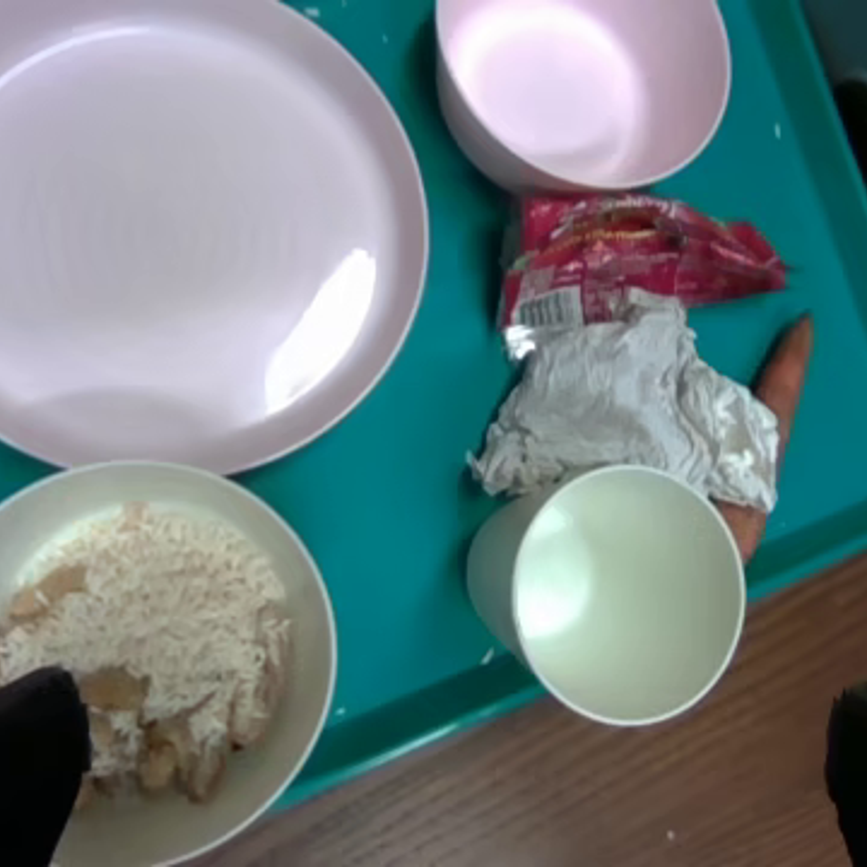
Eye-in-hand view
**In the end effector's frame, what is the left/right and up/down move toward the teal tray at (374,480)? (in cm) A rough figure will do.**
3 cm to the left / 8 cm down

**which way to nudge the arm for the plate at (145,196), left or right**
Left

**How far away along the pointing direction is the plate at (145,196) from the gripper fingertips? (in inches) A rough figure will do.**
9 in

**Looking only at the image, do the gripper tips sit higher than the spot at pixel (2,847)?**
Yes

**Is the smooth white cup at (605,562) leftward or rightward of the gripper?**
Right

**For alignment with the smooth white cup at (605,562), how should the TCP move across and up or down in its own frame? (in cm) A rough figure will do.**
6 cm to the right / 10 cm down

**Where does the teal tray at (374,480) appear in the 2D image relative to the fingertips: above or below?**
Above

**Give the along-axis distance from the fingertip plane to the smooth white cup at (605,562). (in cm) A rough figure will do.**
17 cm

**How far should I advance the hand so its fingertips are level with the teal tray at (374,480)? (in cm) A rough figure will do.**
19 cm

